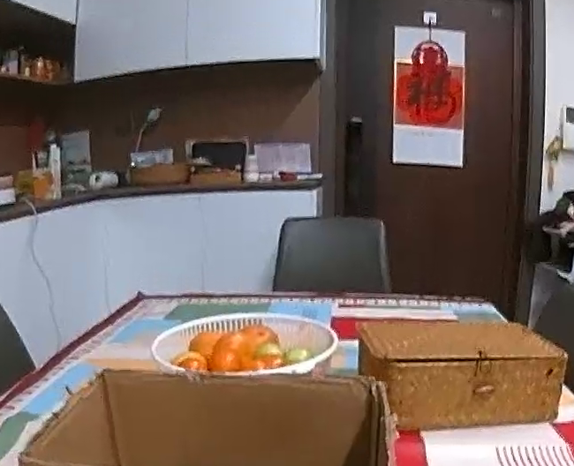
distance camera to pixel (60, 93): 94 inches.
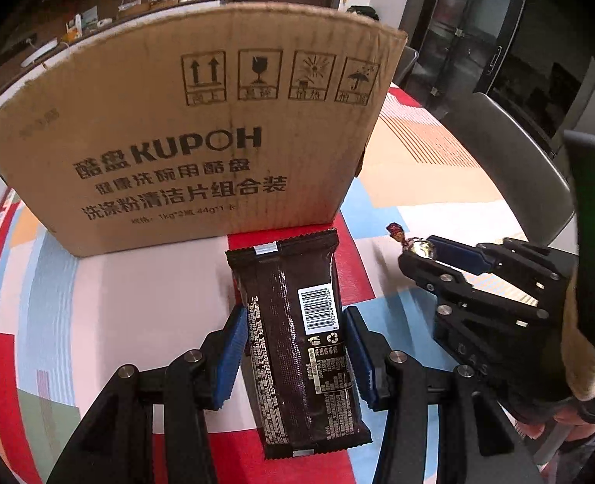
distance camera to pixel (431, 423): 4 inches.
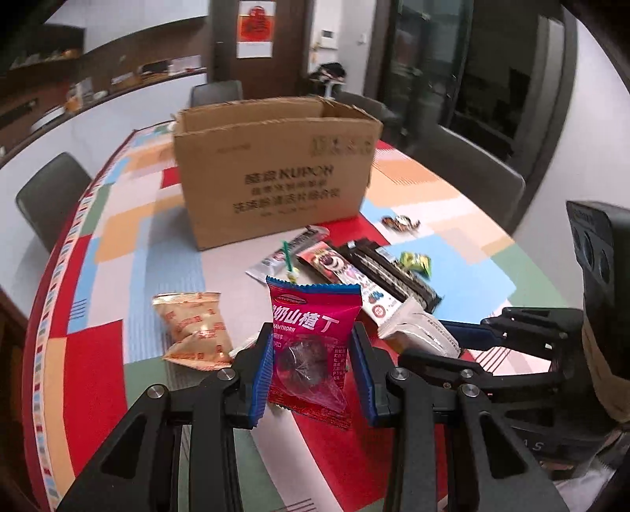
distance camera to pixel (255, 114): 12 inches.
